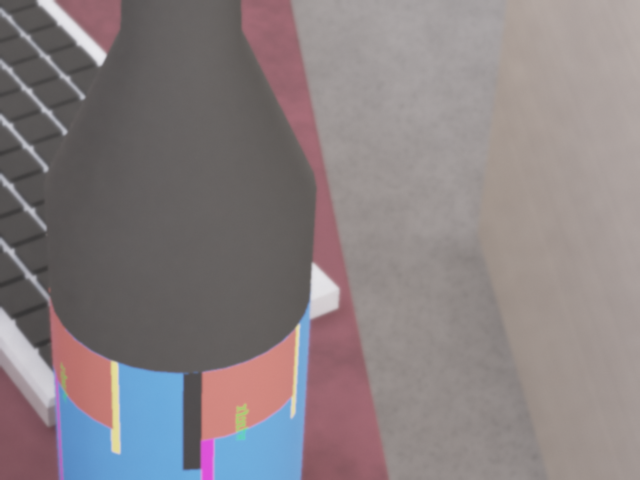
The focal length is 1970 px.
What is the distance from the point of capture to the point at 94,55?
89.7 centimetres

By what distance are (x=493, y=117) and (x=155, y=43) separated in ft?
4.605

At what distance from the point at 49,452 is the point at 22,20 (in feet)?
0.862

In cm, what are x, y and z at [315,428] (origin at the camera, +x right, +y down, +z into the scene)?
(-0.2, 7.1, 74.0)

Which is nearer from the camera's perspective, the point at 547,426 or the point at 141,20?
the point at 141,20

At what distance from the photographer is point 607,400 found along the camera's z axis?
59.99 inches

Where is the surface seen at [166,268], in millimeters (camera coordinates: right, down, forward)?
(-41, 8, 519)

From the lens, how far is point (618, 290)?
1.479 meters

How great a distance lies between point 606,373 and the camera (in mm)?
1523

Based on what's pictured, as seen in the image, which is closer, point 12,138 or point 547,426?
point 12,138

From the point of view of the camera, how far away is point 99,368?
1.805 feet

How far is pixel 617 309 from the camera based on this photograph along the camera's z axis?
1.484 meters

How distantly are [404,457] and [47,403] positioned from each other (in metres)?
1.038

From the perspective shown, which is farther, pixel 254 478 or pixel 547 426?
pixel 547 426

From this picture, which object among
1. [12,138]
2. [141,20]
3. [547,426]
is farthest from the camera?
[547,426]

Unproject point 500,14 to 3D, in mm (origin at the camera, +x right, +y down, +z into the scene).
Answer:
(211, -264, 2300)

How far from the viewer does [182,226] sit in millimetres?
516

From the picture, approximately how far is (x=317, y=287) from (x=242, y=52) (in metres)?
0.275

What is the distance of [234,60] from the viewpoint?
511 mm

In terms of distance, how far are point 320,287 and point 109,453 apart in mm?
224

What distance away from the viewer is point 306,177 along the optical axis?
1.782ft

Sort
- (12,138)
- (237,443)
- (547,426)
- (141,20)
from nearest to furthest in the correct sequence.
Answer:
(141,20) → (237,443) → (12,138) → (547,426)
